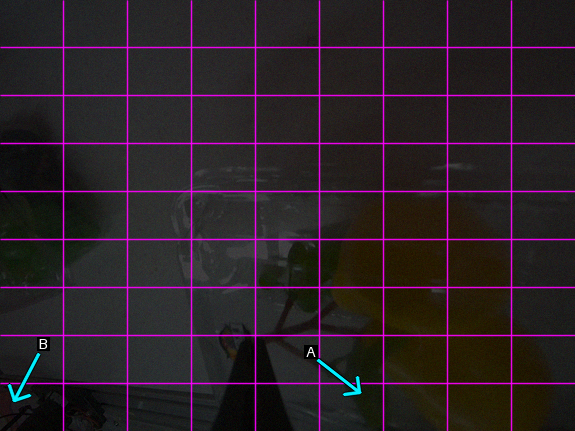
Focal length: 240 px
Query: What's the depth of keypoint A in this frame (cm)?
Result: 20.8
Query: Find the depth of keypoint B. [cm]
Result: 51.6
